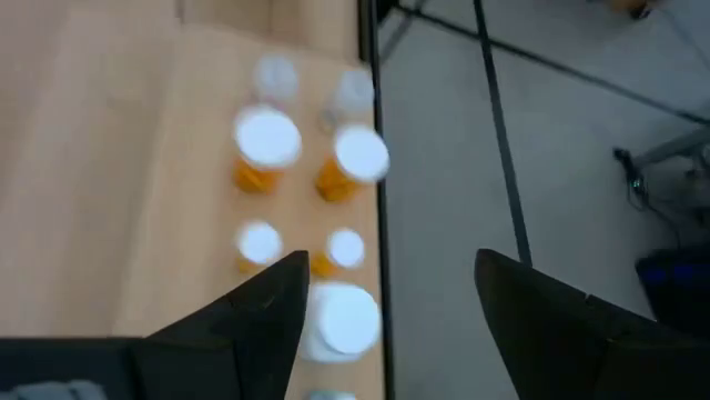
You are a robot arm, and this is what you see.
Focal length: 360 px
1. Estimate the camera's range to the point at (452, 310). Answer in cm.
136.2 cm
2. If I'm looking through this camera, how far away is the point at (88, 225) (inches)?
11.2 in
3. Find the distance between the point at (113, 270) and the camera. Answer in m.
0.282 m
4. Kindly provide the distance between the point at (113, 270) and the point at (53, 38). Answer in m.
0.220 m
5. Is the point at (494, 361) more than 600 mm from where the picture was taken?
Yes
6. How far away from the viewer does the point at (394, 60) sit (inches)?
66.8 in
